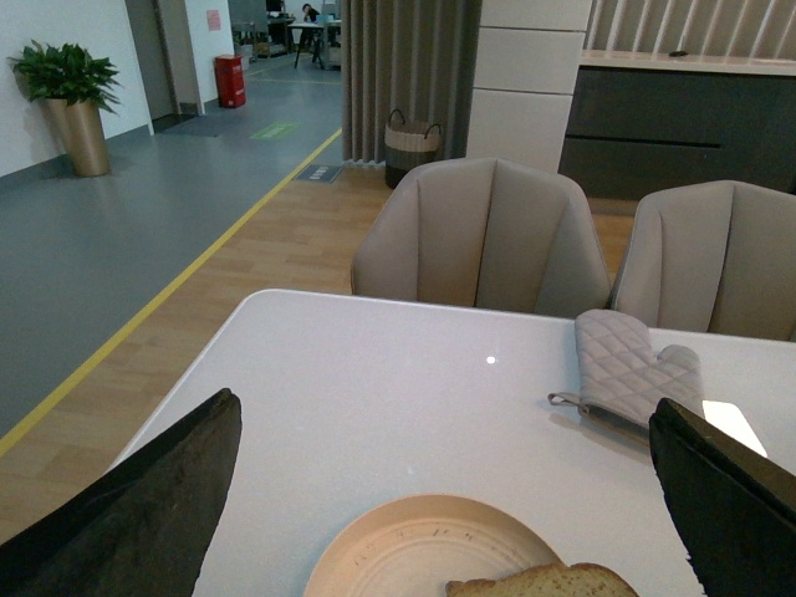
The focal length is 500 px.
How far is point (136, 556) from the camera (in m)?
0.068
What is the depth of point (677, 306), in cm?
86.4
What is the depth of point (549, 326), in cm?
78.0
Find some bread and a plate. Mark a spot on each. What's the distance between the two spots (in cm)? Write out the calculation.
Bread: at (551, 578), depth ≈ 39.1 cm
Plate: at (416, 544), depth ≈ 43.5 cm
Offset across the image ≈ 10.6 cm
Depth offset = 43.5 - 39.1 = 4.4 cm
Total distance = sqrt(offset across the image^2 + depth offset^2) = sqrt(10.6^2 + 4.4^2) = 11.5 cm
